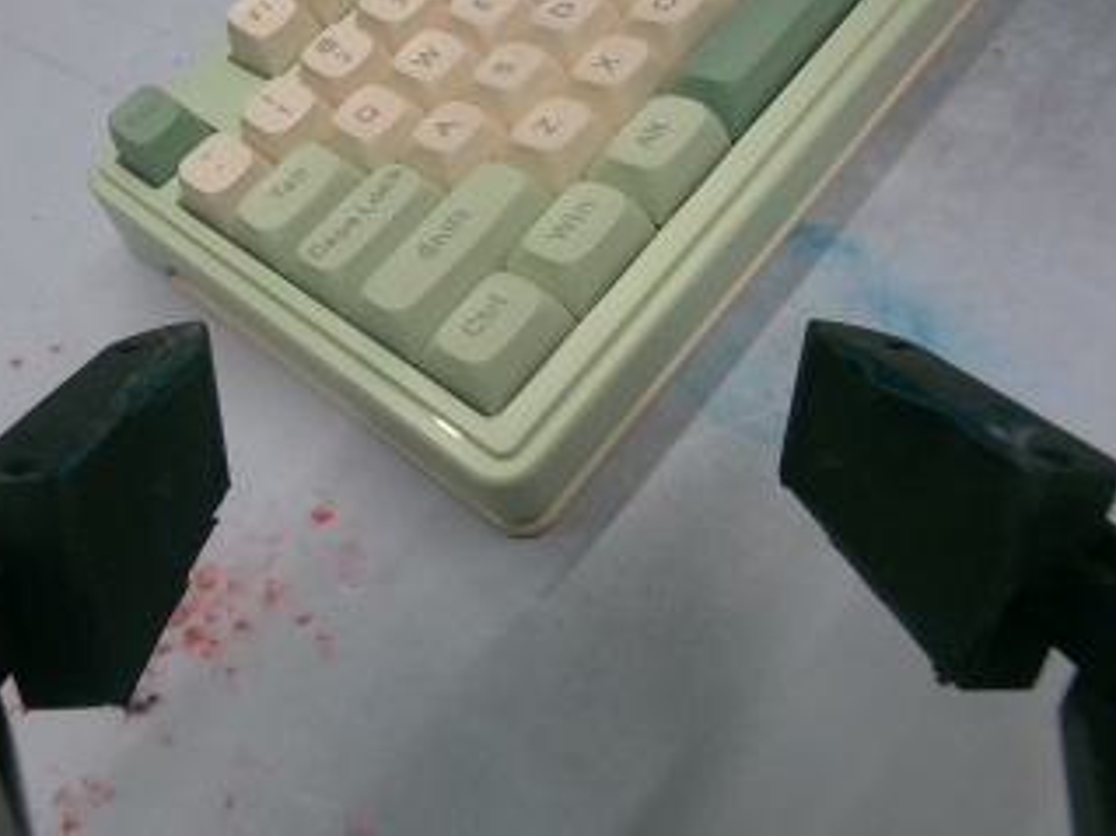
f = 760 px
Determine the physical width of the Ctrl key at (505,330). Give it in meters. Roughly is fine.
0.02 m

